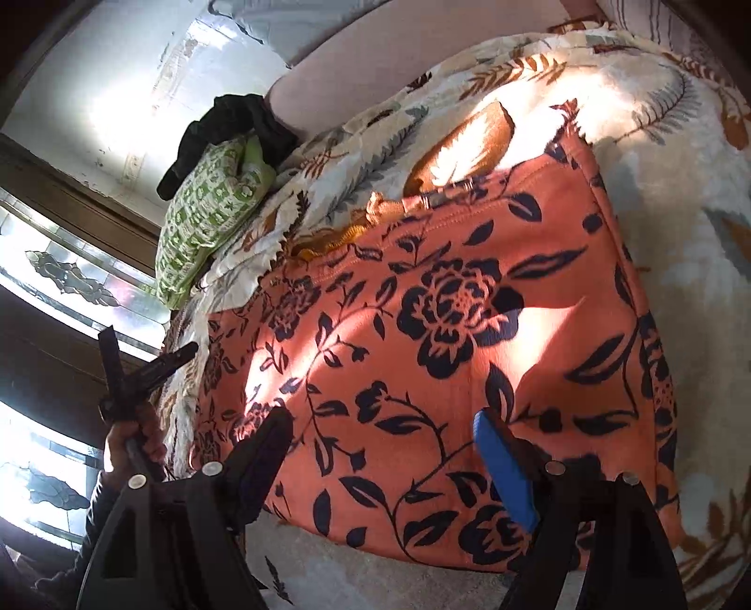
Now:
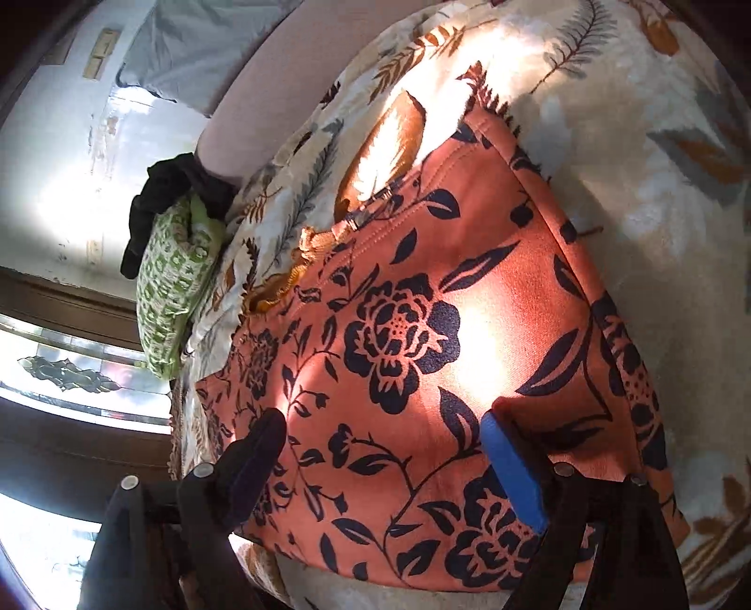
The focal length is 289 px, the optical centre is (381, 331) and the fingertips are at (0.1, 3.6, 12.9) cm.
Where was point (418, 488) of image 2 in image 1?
[452, 455]
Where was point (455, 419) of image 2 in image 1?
[497, 394]
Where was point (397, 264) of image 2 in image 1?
[470, 246]
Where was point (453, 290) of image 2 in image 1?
[521, 279]
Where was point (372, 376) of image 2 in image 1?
[425, 340]
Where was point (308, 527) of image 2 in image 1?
[306, 480]
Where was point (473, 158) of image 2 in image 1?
[561, 175]
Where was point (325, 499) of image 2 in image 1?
[340, 453]
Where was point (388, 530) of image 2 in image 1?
[404, 495]
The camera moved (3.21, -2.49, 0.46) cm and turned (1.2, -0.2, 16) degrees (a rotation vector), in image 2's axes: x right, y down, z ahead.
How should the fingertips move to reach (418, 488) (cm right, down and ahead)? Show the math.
In image 1: (452, 455)
Lens distortion: too large to triangulate
Depth: about 12.6 cm
Right of the camera: about 1.9 cm
Down from the camera: about 7.7 cm
Offset = (right, down, depth) - fingertips = (1.9, 7.7, 12.6) - (0.1, 3.6, 12.9) = (1.8, 4.1, -0.3) cm
Would closing now pinch that exact spot? no
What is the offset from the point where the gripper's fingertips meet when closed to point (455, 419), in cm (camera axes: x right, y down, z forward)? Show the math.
In image 1: (497, 394)
Lens distortion: too large to triangulate
Depth: about 12.4 cm
Right of the camera: about 3.4 cm
Down from the camera: about 4.0 cm
Offset = (right, down, depth) - fingertips = (3.4, 4.0, 12.4) - (0.1, 3.6, 12.9) = (3.3, 0.4, -0.5) cm
Would closing now pinch that exact spot? maybe
